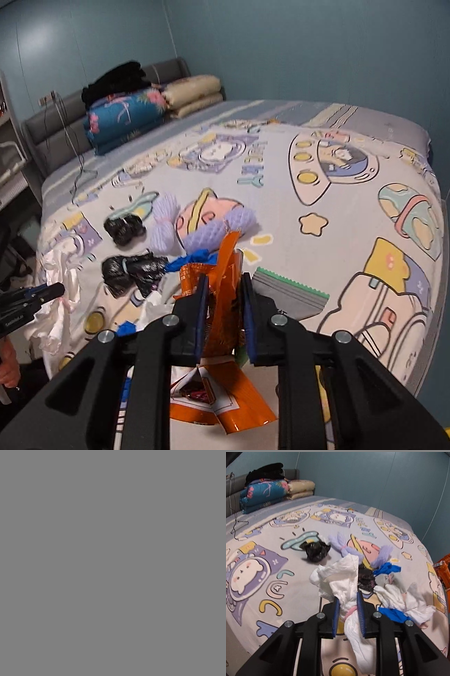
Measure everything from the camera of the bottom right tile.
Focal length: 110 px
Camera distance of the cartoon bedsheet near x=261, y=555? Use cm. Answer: 28.3 cm
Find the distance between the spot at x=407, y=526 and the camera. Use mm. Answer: 1002 mm
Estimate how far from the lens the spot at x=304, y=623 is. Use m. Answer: 0.069 m
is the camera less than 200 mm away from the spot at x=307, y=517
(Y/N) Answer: N
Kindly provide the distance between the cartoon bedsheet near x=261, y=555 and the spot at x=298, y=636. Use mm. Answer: 325 mm
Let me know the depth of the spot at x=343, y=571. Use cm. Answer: 11.0 cm
